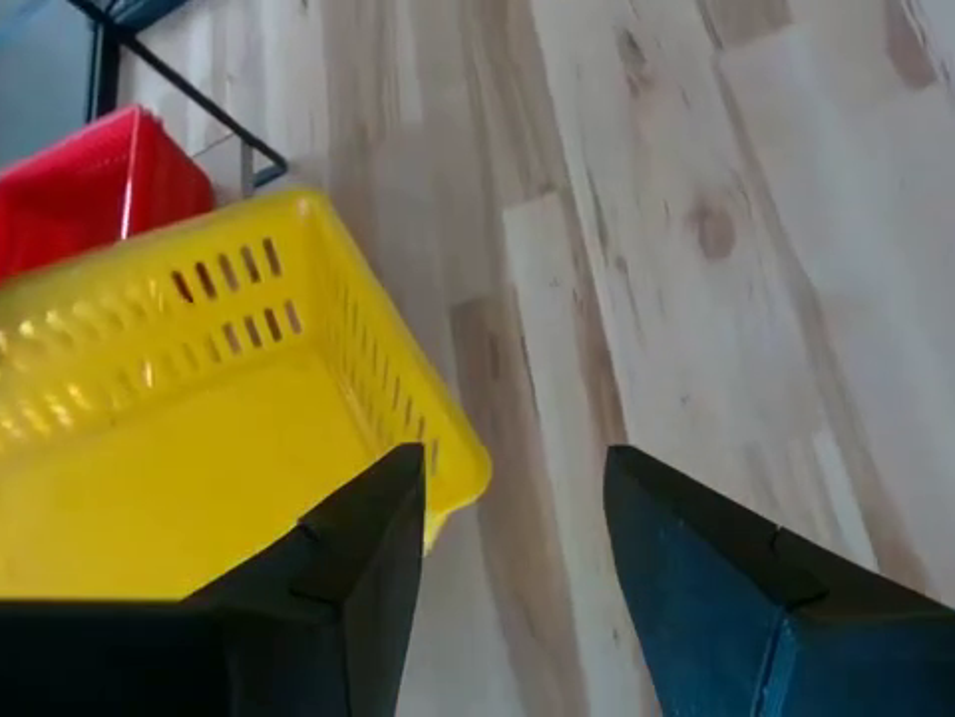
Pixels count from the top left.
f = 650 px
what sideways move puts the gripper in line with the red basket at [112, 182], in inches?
9.9 in to the left

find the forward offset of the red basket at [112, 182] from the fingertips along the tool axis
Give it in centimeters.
approximately 35.0 cm

